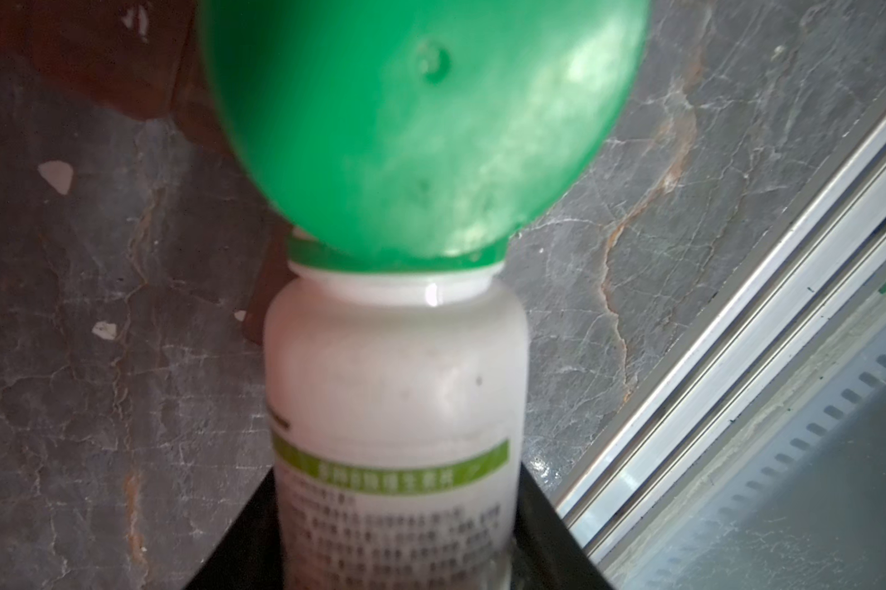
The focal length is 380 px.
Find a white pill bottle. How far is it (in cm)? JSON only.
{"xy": [367, 521], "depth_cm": 5.6}
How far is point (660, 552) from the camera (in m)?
0.228
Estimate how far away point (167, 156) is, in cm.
10.9
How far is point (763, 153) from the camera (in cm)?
13.9
